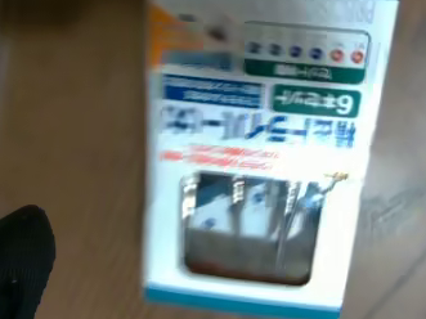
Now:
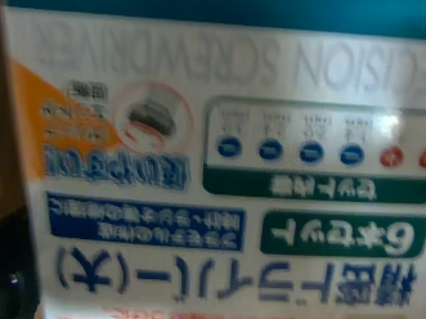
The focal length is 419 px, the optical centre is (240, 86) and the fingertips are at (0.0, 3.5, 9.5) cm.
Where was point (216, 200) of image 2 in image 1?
[248, 77]
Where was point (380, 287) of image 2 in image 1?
[335, 135]
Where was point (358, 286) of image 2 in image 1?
[323, 133]
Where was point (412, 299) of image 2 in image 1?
[354, 144]
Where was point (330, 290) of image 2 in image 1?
[308, 135]
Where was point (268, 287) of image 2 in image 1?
[275, 132]
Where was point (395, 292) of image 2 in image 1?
[344, 139]
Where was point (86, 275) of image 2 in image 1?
[176, 122]
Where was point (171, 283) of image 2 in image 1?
[222, 128]
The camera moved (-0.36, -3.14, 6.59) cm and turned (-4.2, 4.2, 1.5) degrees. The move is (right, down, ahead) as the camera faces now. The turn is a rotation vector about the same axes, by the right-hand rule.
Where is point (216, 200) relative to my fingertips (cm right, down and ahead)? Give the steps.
Same point in image 1: (248, 77)
Lens distortion: small
With the camera's turn undone = (248, 77) rotated by (4.2, -4.2, -1.5) degrees = (217, 46)
Parallax in y = 46 - 200 = -154 px
Pixels from centre = 46 - 86 = -40 px
Depth = (focal length * move down - pixels from centre * move ahead) / parallax = (419 * (-3.14) - (-40) * 6.59) / (-154) = (-1315.66 - (-263.6)) / (-154) = -1052.06 / (-154) = 6.8 cm
Right of the camera = (x - centre x) * depth / focal length = (216 - 240) * 6.8 / 419 = -0.4 cm
Down from the camera = (y - centre y) * depth / focal length = (200 - 86) * 6.8 / 419 = 1.9 cm
From the fingertips = (right, down, depth) - fingertips = (-0.4, 1.9, 6.8) - (0.0, 3.5, 9.5) = (-0.4, -1.6, -2.7) cm
Is that point where the fingertips would close? no
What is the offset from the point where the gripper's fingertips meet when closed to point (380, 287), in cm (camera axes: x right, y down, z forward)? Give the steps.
Same point in image 1: (335, 135)
Lens distortion: small
With the camera's turn undone = (335, 135) rotated by (4.2, -4.2, -1.5) degrees = (304, 102)
Parallax in y = 102 - 287 = -185 px
Pixels from centre = 102 - 86 = 16 px
Depth = (focal length * move down - pixels from centre * move ahead) / parallax = (419 * (-3.14) - 16 * 6.59) / (-185) = (-1315.66 - 105.44) / (-185) = -1421.1 / (-185) = 7.7 cm
Right of the camera = (x - centre x) * depth / focal length = (380 - 240) * 7.7 / 419 = 2.6 cm
Down from the camera = (y - centre y) * depth / focal length = (287 - 86) * 7.7 / 419 = 3.7 cm
From the fingertips = (right, down, depth) - fingertips = (2.6, 3.7, 7.7) - (0.0, 3.5, 9.5) = (2.6, 0.2, -1.8) cm
Is that point where the fingertips would close? maybe
